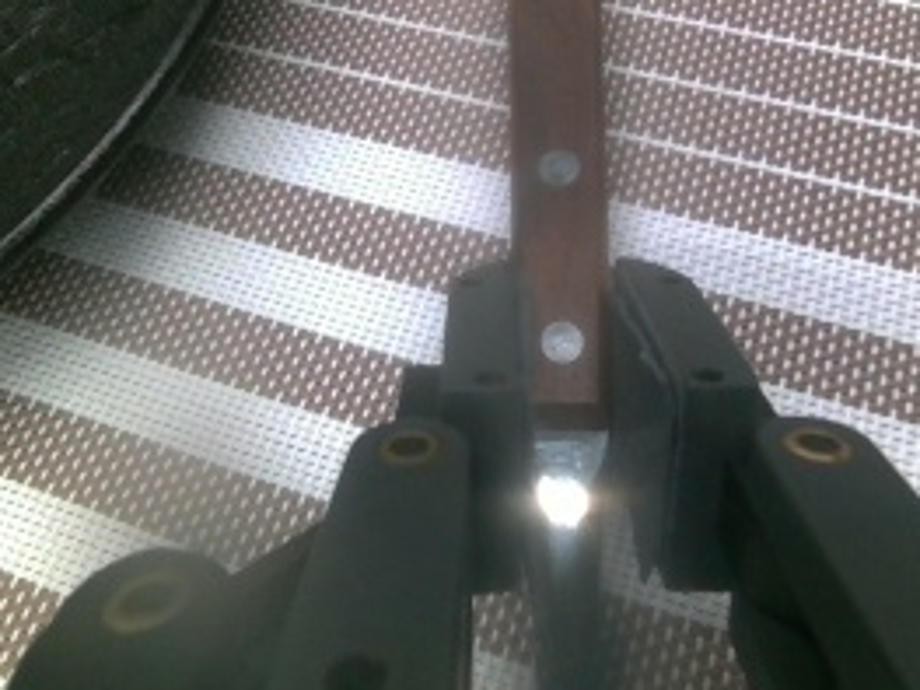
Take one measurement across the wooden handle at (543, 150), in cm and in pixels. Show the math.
Actual size ≈ 1.2 cm
Endpoints: (511, 151), (602, 150)
Size in pixels = √((602 - 511)² + (151 - 150)²) = 91 px
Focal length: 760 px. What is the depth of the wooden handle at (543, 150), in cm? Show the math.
Depth = focal length · actual size / size in pixels = 760 · 1.2 / 91 = 10.0 cm
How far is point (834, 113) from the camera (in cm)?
12.1
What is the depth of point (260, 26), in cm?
13.6
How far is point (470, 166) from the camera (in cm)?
12.3
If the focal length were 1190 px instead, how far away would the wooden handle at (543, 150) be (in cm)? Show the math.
Depth = focal length · actual size / size in pixels = 1190 · 1.2 / 91 = 15.7 cm
